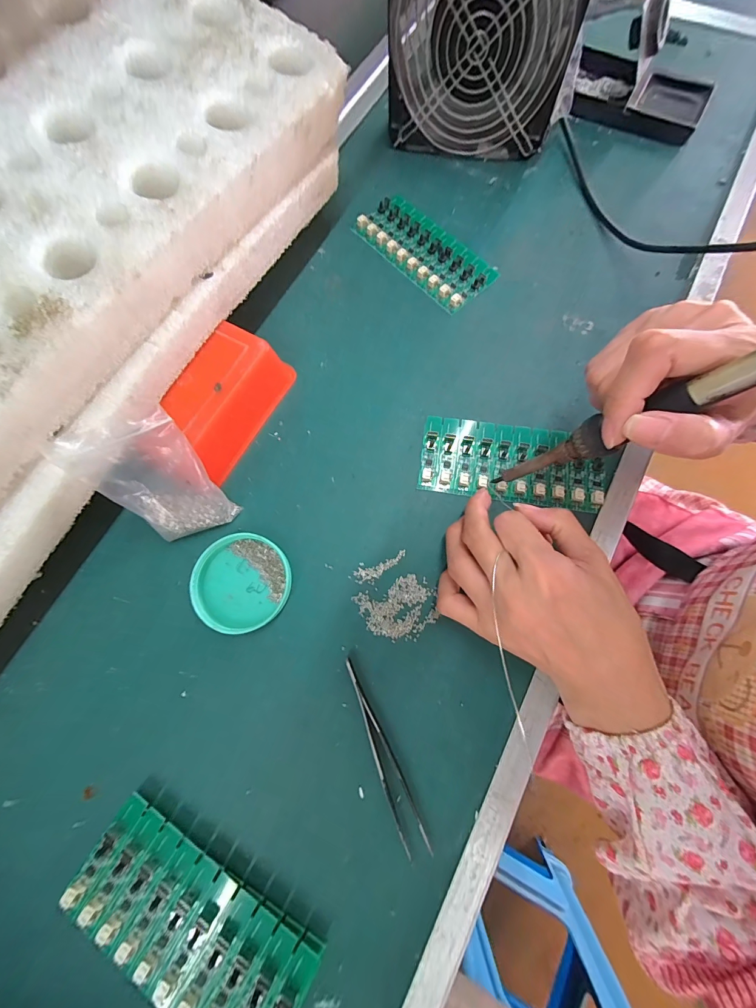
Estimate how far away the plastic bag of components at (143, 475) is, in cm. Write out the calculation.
Edge pixels: (95, 429), (231, 522)
Actual size across the line of sight ≈ 10.9 cm
Apparent size = √((231 - 95)² + (522 - 429)²) = 165 px
Focal length ≈ 340 px
Depth = focal length · actual size / apparent size = 340 · 10.9 / 165 = 22.5 cm
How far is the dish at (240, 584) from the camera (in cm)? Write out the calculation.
Edge pixels: (188, 584), (291, 584)
Actual size across the line of sight ≈ 7.3 cm
Apparent size = 291 - 188 = 103 px
Depth = focal length · actual size / apparent size = 340 · 7.3 / 103 = 24.1 cm
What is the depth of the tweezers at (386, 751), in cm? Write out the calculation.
Edge pixels: (345, 661), (411, 854)
Actual size across the line of sight ≈ 12.9 cm
Apparent size = √((411 - 345)² + (854 - 661)²) = 204 px
Depth = focal length · actual size / apparent size = 340 · 12.9 / 204 = 21.5 cm
